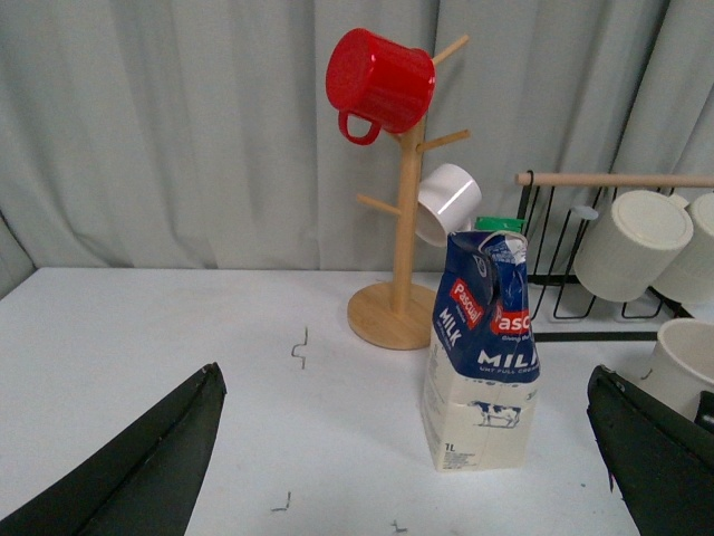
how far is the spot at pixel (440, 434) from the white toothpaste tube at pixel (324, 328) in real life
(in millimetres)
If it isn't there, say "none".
none

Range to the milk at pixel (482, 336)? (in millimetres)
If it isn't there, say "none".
Roughly 291 mm.

